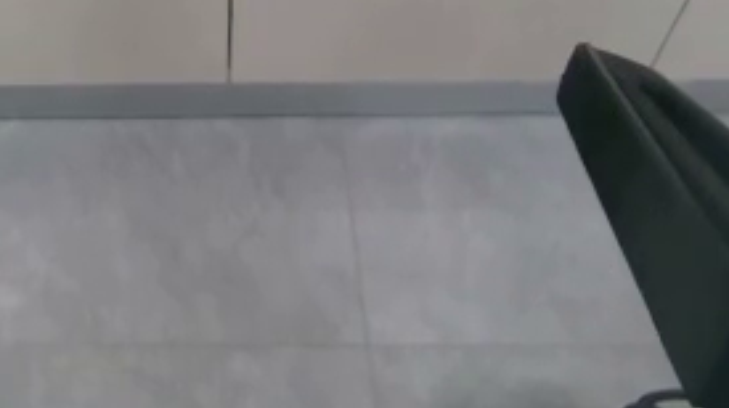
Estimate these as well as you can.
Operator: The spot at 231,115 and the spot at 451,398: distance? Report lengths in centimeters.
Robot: In the real scene, the spot at 231,115 and the spot at 451,398 are separated by 39.6 cm, point to point.
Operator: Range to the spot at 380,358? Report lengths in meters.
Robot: Looking through the camera, the spot at 380,358 is about 0.871 m away.
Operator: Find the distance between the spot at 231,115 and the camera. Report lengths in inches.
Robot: The spot at 231,115 lies at roughly 39.5 in from the camera.
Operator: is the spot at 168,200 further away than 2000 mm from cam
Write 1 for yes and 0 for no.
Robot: 0
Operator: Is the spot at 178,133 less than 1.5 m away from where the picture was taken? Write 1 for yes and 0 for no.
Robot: 1
